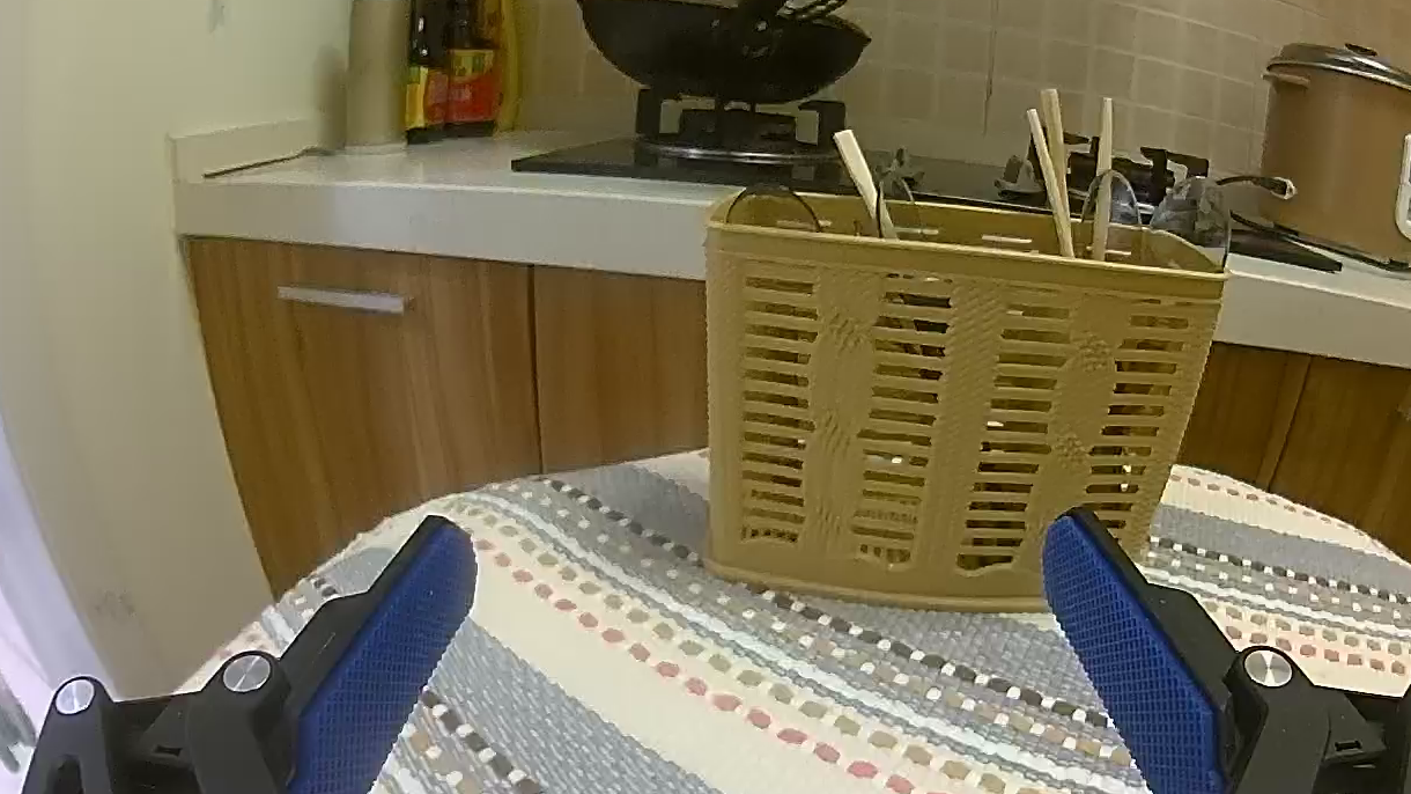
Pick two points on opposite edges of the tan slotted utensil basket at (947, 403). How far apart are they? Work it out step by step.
True span ≈ 16.2 cm
Edge pixels: (915, 607), (973, 209)
Span in the image = √((973 − 915)² + (607 − 209)²) = 402 px
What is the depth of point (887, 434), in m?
0.24
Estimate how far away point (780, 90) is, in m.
0.67
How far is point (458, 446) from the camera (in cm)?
54.2
